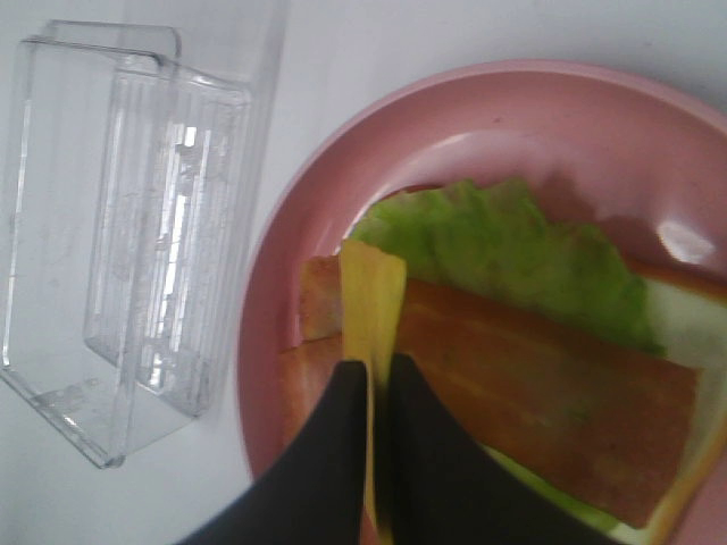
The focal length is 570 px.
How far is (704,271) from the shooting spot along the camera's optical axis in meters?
0.154

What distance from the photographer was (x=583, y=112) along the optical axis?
0.164 metres

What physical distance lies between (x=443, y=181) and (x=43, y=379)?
0.266 metres

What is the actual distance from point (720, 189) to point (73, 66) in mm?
364

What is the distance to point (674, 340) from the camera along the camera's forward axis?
143 millimetres

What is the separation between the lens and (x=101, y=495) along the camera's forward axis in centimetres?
36.4

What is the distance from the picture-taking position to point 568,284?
6.09 inches

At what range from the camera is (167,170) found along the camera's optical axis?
31.1 cm

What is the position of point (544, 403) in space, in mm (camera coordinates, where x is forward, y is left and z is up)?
(157, -50, -42)

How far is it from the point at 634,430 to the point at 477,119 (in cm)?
10.3

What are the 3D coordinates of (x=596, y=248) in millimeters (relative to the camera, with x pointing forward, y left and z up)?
(150, -62, 1)

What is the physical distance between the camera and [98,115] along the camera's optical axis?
35.0cm

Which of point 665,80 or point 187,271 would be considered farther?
point 187,271

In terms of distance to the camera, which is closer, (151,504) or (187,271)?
(187,271)

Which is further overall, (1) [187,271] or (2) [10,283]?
(2) [10,283]

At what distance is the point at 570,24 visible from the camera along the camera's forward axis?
18.3 cm
